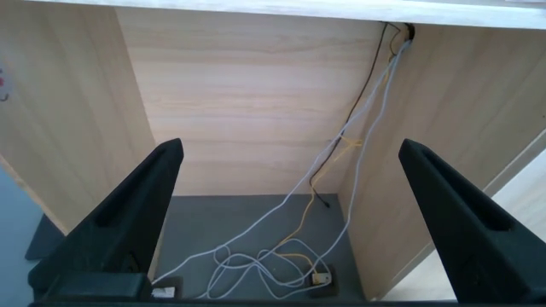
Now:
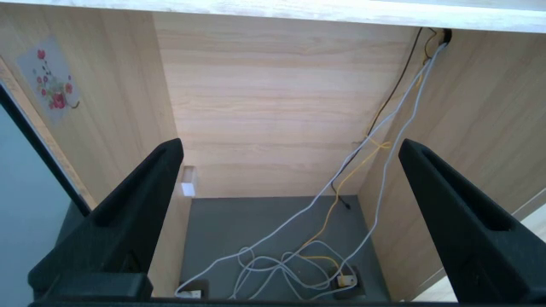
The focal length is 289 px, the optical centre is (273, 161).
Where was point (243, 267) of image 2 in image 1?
[218, 264]
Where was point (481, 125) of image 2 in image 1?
[440, 121]
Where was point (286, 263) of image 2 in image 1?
[261, 261]
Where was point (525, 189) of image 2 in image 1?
[475, 183]
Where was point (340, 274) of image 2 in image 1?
[314, 271]
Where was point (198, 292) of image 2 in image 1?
[171, 288]
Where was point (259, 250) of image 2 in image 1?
[235, 247]
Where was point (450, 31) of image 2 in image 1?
[413, 29]
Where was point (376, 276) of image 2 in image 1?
[351, 274]
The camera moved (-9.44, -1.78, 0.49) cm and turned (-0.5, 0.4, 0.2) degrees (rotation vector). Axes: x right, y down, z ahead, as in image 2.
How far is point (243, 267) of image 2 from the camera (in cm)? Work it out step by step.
Same point in image 1: (218, 264)
Lens distortion: small
Without the rotation = (218, 264) rotated by (0.5, -0.4, -0.2) degrees = (216, 261)
Parallax in x = 216 − 243 = -27 px
Pixels from centre = 216 − 273 = -57 px
Depth = (focal length × move right − pixels from centre × move ahead) ÷ parallax = (289 × (-9.44) − (-57) × 0.49) ÷ (-27) = (-2728.16 − (-27.93)) ÷ (-27) = -2700.23 ÷ (-27) = 100.0 cm
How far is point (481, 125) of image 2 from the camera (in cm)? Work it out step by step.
Same point in image 1: (440, 121)
Lens distortion: small
Without the rotation = (440, 121) rotated by (0.5, -0.4, -0.2) degrees = (437, 118)
Parallax in x = 437 − 481 = -44 px
Pixels from centre = 437 − 273 = 164 px
Depth = (focal length × move right − pixels from centre × move ahead) ÷ parallax = (289 × (-9.44) − 164 × 0.49) ÷ (-44) = (-2728.16 − 80.36) ÷ (-44) = -2808.52 ÷ (-44) = 63.8 cm
